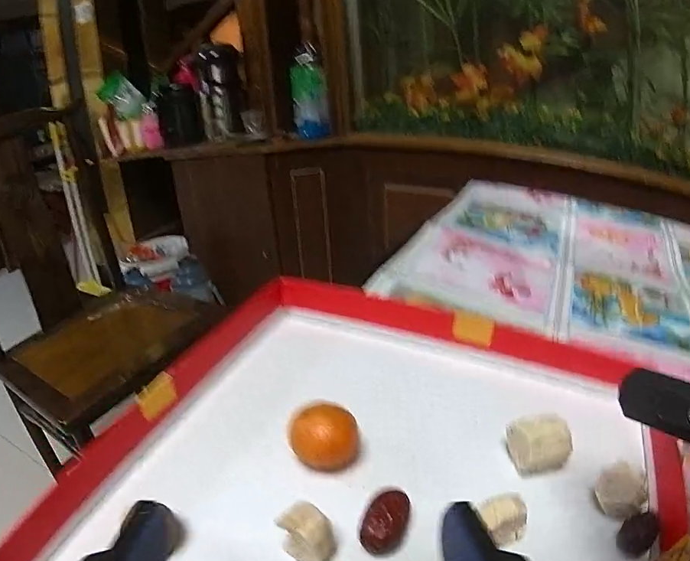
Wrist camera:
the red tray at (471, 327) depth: 11.1 inches
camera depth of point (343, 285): 65.0 inches
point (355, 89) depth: 56.8 inches
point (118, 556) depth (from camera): 2.9 inches
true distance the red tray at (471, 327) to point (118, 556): 9.6 inches
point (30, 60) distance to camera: 124.2 inches
